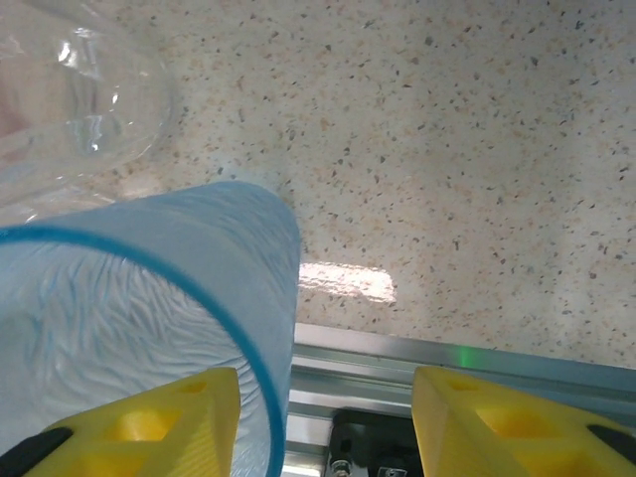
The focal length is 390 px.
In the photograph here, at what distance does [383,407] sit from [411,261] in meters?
0.10

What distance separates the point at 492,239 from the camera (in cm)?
20.3

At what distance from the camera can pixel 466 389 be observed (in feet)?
0.25

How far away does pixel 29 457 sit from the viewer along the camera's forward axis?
0.185 ft

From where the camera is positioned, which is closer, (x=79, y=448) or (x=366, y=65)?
(x=79, y=448)

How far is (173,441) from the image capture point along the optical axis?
0.06 metres

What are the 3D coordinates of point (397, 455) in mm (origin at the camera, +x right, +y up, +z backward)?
(49, -133, -241)

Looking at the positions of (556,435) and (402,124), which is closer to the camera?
(556,435)

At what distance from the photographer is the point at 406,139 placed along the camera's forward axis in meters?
0.19

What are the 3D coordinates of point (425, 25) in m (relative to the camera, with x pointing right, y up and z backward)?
(0.049, 0.100, -0.177)

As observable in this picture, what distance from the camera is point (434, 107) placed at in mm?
187

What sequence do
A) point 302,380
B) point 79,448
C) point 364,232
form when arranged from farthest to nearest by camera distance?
1. point 302,380
2. point 364,232
3. point 79,448

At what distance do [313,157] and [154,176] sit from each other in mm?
83

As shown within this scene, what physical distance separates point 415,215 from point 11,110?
213 millimetres

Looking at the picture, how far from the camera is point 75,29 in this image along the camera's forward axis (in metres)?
0.18

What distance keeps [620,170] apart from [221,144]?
0.654ft

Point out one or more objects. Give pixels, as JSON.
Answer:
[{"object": "metal rail", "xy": [447, 363]}]

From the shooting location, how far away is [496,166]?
19.3cm
